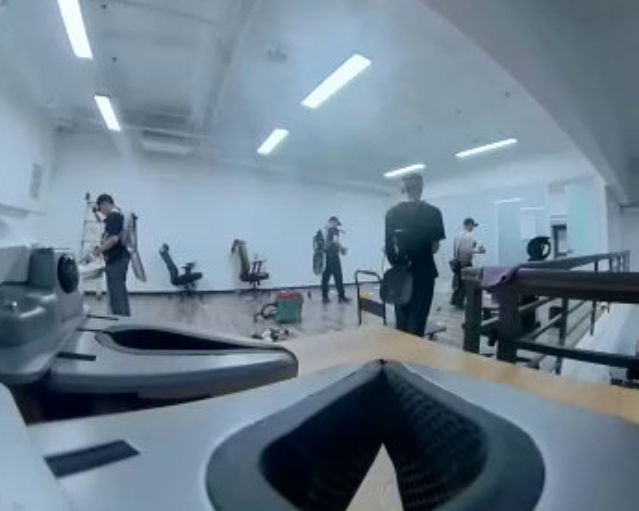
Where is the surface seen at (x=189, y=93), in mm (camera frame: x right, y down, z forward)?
(-2121, -2426, 3919)

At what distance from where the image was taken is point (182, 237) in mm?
5591

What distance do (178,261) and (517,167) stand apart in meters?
6.73

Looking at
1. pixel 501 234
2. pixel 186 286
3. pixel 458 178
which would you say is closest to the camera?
pixel 501 234

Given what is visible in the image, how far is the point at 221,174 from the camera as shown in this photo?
5715 millimetres

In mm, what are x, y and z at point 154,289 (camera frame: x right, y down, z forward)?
(-3308, 708, 5477)

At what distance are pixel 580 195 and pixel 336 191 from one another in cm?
489.4

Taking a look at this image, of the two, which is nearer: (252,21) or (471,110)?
(252,21)

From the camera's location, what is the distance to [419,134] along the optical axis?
15.236 feet

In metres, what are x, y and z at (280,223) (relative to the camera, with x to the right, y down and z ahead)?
(-0.856, -0.695, 6.157)

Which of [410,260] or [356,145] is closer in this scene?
[410,260]

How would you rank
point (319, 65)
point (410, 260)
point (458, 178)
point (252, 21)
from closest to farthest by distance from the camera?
point (410, 260), point (252, 21), point (319, 65), point (458, 178)

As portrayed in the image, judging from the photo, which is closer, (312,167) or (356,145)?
(356,145)

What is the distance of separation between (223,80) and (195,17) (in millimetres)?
1196

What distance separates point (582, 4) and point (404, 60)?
6.873 feet

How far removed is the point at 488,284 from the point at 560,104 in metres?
1.71

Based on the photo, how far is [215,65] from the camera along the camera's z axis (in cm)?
325.4

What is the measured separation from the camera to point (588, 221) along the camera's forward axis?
117.24 inches

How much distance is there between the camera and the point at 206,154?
17.923 ft

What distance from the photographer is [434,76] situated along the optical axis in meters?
3.05

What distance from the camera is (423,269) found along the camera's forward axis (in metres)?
1.98

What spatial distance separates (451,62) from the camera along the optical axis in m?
2.71

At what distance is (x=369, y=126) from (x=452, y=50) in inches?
85.64
